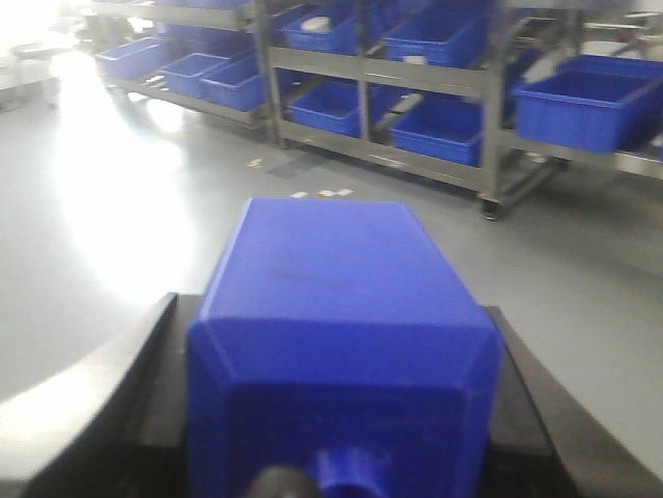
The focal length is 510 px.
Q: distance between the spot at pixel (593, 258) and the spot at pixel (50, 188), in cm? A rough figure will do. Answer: It's about 264 centimetres.
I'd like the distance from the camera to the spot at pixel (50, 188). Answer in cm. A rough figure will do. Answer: Estimated at 279 centimetres.
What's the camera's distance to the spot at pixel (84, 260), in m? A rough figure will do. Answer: Roughly 2.11 metres.
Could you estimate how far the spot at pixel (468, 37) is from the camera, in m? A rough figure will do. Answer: 1.99 metres or so.
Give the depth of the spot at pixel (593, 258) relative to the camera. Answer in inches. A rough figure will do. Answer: Its depth is about 73 inches.
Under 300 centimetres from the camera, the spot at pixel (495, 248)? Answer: Yes
